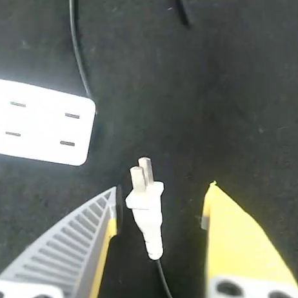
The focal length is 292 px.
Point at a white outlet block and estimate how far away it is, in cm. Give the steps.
Pixel: (26, 129)
Endpoints: (12, 155), (26, 84)
Span in the image = sqrt((26 - 12)^2 + (155 - 84)^2) = 72 px
Physical span ≈ 3.0 cm
Depth = focal length * physical span / span in the image = 292 * 3.0 / 72 = 12.2 cm
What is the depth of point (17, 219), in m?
0.139
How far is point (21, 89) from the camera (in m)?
0.121
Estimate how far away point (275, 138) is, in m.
0.187
